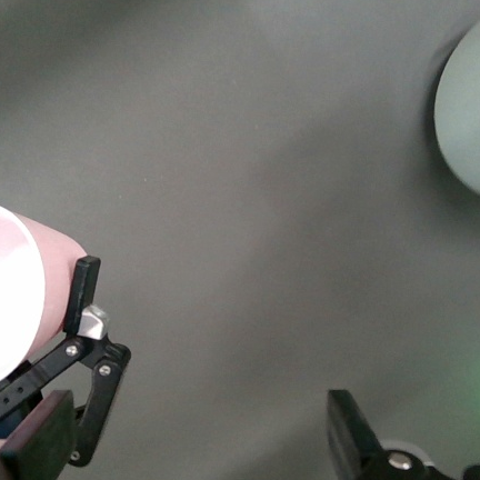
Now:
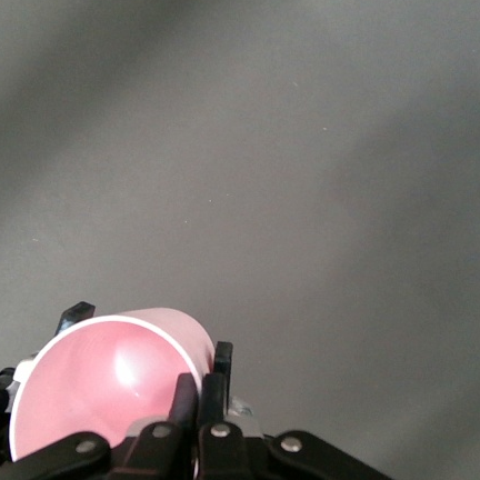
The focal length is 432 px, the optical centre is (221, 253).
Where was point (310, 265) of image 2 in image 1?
[232, 251]
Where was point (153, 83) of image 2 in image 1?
[103, 62]
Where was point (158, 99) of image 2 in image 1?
[106, 77]
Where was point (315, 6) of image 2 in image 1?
[258, 14]
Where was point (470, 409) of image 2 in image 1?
[365, 400]
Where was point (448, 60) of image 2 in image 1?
[369, 80]
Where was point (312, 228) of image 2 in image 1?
[237, 217]
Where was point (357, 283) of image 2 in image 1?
[273, 273]
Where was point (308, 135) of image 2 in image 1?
[241, 130]
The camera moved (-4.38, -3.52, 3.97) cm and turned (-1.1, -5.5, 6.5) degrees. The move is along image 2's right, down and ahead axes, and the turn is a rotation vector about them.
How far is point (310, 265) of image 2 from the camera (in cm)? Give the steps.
In image 1: (232, 251)
Lens distortion: small
Corrected for the turn = (232, 251) rotated by (1.1, 5.5, -6.5) degrees = (273, 239)
Parallax in x = 273 - 310 = -37 px
Pixels from centre = 273 - 221 = 52 px
Depth = (focal length × move right - pixels from centre × move ahead) / parallax = (432 × (-4.38) - 52 × 3.97) / (-37) = (-1892.16 - 206.44) / (-37) = -2098.6 / (-37) = 56.7 cm
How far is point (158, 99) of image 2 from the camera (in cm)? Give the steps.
In image 1: (106, 77)
Lens distortion: small
Corrected for the turn = (106, 77) rotated by (1.1, 5.5, -6.5) degrees = (129, 83)
Parallax in x = 129 - 158 = -29 px
Pixels from centre = 129 - 221 = -92 px
Depth = (focal length × move right - pixels from centre × move ahead) / parallax = (432 × (-4.38) - (-92) × 3.97) / (-29) = (-1892.16 - (-365.24)) / (-29) = -1526.92 / (-29) = 52.7 cm
